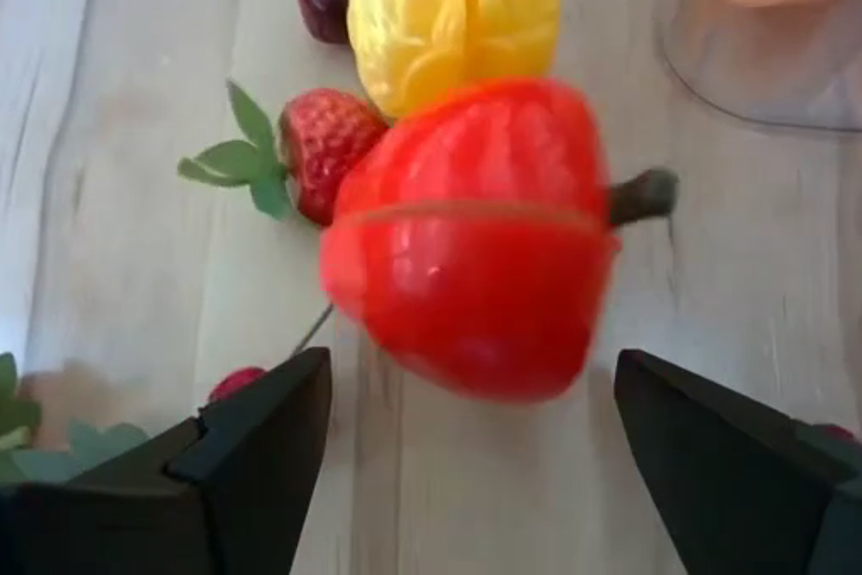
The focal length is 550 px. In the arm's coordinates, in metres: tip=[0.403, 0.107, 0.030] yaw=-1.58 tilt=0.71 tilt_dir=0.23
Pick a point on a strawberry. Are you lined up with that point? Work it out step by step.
Strawberry: pixel (332, 127)
Where the gripper would land, going straight down: (476, 371)
Gap right in the picture ~ -0.031 m
Gap up in the picture ~ 0.057 m
Picture right, in the arm's axes = (cos(yaw), sin(yaw)) = (cos(-1.58), sin(-1.58)) = (-0.009, -1.000)
Picture up, in the arm's axes = (-sin(yaw), cos(yaw)) = (1.000, -0.009)
Move = gap right * picture right + gap up * picture up = -0.031 * (-0.009, -1.000) + 0.057 * (1.000, -0.009) = (0.057, 0.030) m
Target = tip + move = (0.403, 0.107) + (0.057, 0.030) = (0.460, 0.137) m
Length of the move = sqrt(0.057**2 + 0.030**2) = 0.064 m
Lined up (within 0.02 m)? 0.064 >= 0.02, so no
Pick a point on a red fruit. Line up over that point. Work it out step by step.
Red fruit: pixel (328, 5)
Where the gripper would land, going straight down: (476, 371)
Gap right in the picture ~ -0.035 m
Gap up in the picture ~ 0.096 m
Picture right, in the arm's axes = (cos(yaw), sin(yaw)) = (cos(-1.58), sin(-1.58)) = (-0.009, -1.000)
Picture up, in the arm's axes = (-sin(yaw), cos(yaw)) = (1.000, -0.009)
Move = gap right * picture right + gap up * picture up = -0.035 * (-0.009, -1.000) + 0.096 * (1.000, -0.009) = (0.096, 0.034) m
Target = tip + move = (0.403, 0.107) + (0.096, 0.034) = (0.499, 0.141) m
Length of the move = sqrt(0.096**2 + 0.034**2) = 0.102 m
Lined up to begin with (within 0.02 m)? 0.102 >= 0.02, so no
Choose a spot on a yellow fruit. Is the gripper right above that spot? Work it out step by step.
Yellow fruit: pixel (452, 24)
Where the gripper would land, going straight down: (476, 371)
Gap right in the picture ~ 0.000 m
Gap up in the picture ~ 0.066 m
Picture right, in the arm's axes = (cos(yaw), sin(yaw)) = (cos(-1.58), sin(-1.58)) = (-0.009, -1.000)
Picture up, in the arm's axes = (-sin(yaw), cos(yaw)) = (1.000, -0.009)
Move = gap right * picture right + gap up * picture up = 0.000 * (-0.009, -1.000) + 0.066 * (1.000, -0.009) = (0.066, -0.001) m
Target = tip + move = (0.403, 0.107) + (0.066, -0.001) = (0.469, 0.106) m
Length of the move = sqrt(0.066**2 + (-0.001)**2) = 0.066 m
Lined up (within 0.02 m)? 0.066 >= 0.02, so no
